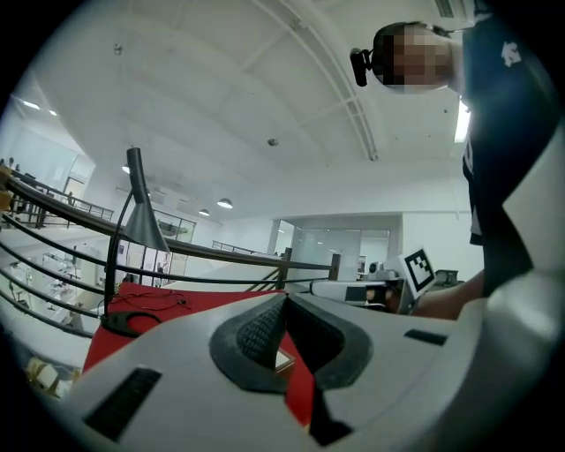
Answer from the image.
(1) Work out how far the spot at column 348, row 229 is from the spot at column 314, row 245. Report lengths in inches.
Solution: 52.0
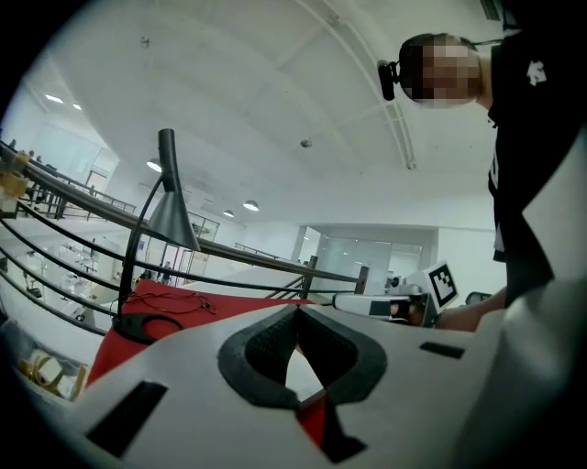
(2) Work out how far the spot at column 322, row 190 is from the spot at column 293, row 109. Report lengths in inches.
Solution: 81.7
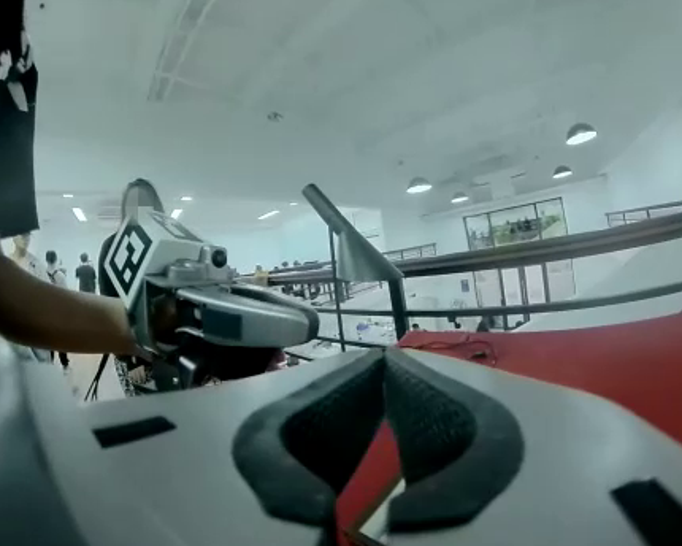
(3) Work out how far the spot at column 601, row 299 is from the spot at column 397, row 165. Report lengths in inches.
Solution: 203.7
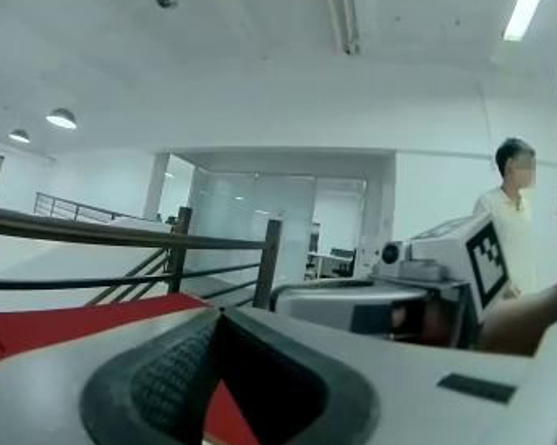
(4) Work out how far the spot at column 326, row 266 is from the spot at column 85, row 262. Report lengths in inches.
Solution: 188.5
